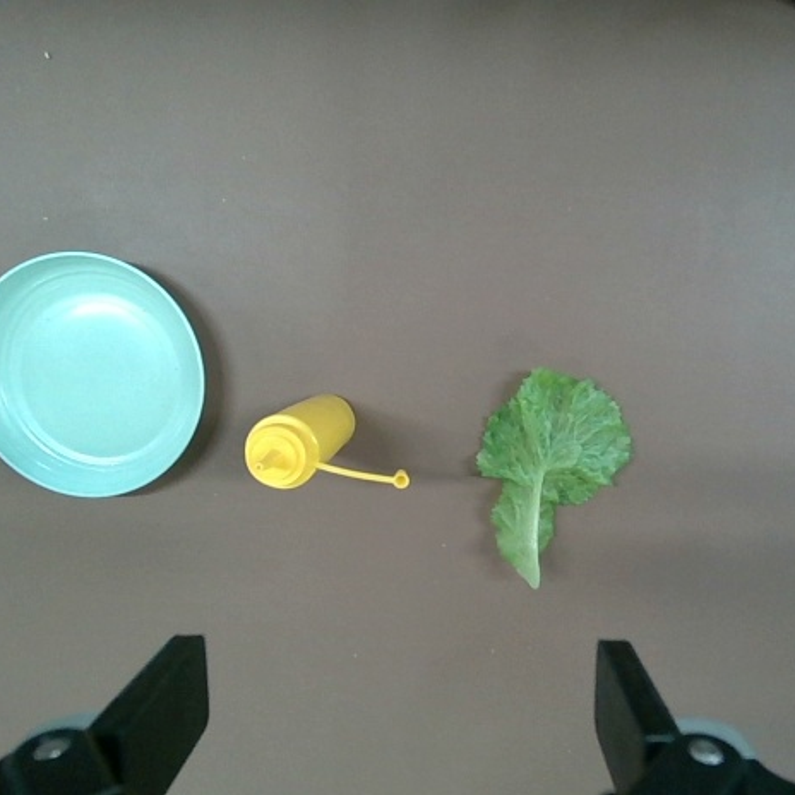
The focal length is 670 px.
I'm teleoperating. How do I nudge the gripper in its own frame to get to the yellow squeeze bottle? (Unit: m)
0.084 to the left, then 0.013 up, then 0.247 forward
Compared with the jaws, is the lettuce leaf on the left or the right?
right
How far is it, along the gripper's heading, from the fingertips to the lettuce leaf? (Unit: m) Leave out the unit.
0.372
